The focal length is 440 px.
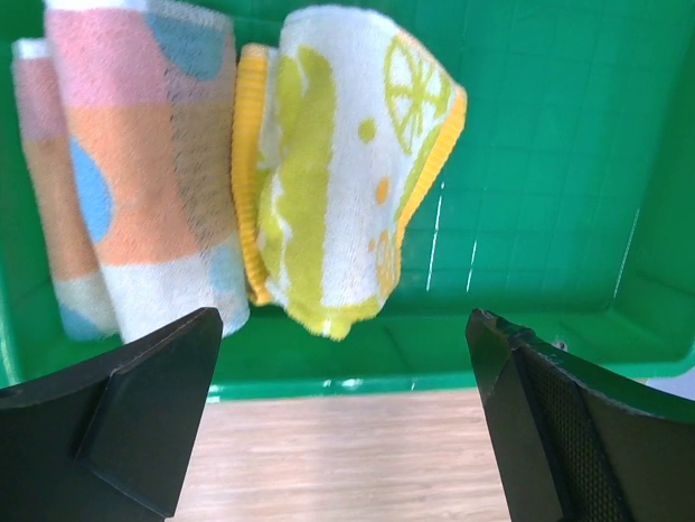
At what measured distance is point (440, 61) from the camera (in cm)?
23.6

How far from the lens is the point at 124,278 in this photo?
184mm

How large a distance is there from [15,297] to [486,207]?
24.6cm

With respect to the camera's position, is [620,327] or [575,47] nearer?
[575,47]

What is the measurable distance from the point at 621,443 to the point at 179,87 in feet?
0.557

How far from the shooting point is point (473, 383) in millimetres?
233

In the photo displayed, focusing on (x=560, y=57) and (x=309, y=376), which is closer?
(x=309, y=376)

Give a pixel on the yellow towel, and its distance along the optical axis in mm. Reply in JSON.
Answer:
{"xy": [338, 160], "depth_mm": 177}

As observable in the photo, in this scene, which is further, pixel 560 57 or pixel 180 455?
pixel 560 57

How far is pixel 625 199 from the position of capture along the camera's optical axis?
0.289m

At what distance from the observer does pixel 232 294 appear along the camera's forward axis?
20.5cm

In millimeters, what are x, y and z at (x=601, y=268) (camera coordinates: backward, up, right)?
(-302, -5, 177)

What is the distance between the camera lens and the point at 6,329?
0.585ft

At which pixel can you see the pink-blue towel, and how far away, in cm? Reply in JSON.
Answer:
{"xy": [148, 160], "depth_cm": 16.3}

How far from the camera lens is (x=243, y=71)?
201mm

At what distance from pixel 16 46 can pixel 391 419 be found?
0.945 feet

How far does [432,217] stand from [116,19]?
7.25 inches

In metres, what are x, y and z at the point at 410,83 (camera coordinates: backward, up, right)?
(-0.179, 0.073, 0.026)

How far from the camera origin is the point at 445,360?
23.9 cm
